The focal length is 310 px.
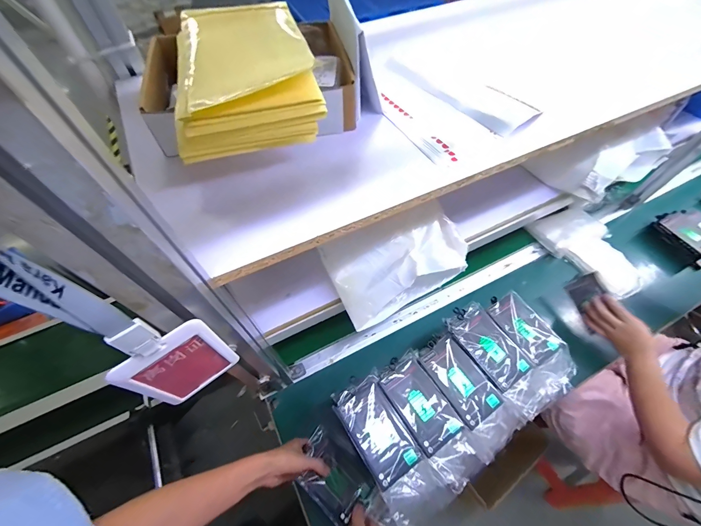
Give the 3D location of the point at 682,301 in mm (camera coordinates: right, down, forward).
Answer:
(862, 100, 794)

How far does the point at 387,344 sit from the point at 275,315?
33.8cm

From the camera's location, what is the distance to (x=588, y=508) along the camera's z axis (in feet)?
3.317

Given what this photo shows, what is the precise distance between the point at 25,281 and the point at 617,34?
81.3 cm

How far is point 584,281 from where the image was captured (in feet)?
2.413

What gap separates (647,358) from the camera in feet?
2.046

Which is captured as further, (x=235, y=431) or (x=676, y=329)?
(x=676, y=329)

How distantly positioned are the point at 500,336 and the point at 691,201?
908mm

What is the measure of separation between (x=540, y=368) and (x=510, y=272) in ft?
1.048

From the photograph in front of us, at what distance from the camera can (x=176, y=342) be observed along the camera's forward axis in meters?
0.230

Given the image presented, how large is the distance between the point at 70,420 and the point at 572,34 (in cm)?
111.7

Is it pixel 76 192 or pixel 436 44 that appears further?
pixel 436 44

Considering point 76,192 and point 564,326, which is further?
point 564,326

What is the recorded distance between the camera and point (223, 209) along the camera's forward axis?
31.4cm

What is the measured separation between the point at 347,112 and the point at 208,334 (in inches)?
11.26

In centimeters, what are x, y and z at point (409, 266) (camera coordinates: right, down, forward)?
(8.6, 0.5, 45.1)

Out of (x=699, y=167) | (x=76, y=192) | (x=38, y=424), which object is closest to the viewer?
(x=76, y=192)

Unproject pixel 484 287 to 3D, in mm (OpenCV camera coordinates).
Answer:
(354, 65, 812)

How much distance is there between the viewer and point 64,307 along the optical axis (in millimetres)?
152

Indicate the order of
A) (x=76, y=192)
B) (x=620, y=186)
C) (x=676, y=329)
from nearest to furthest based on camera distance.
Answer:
(x=76, y=192), (x=620, y=186), (x=676, y=329)

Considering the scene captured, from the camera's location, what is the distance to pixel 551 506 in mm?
1082

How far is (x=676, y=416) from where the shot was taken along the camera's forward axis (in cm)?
58.3

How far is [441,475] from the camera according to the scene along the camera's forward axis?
0.468 metres
